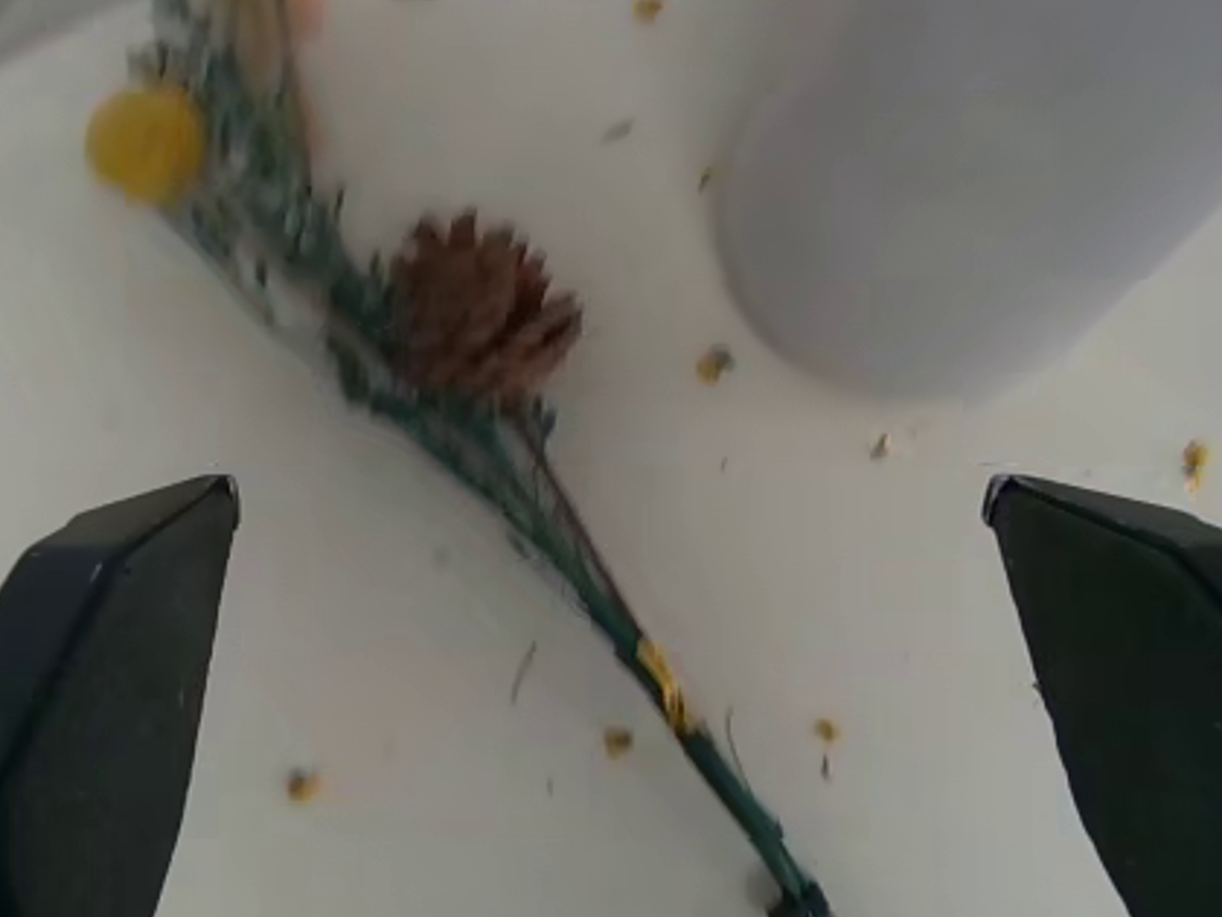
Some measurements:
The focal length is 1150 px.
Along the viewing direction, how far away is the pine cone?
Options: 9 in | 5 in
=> 9 in
